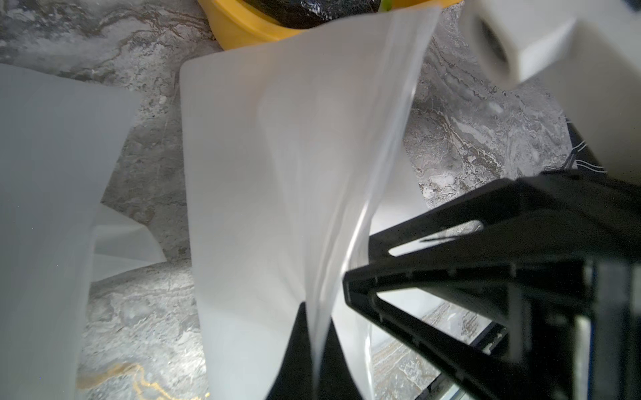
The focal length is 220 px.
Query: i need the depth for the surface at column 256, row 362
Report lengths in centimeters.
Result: 17.1
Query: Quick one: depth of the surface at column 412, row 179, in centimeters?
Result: 24.8
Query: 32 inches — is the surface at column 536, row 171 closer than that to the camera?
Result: yes
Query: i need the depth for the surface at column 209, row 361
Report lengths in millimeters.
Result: 160
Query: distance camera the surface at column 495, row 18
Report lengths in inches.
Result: 2.8
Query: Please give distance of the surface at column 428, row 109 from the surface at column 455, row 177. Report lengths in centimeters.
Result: 8.5
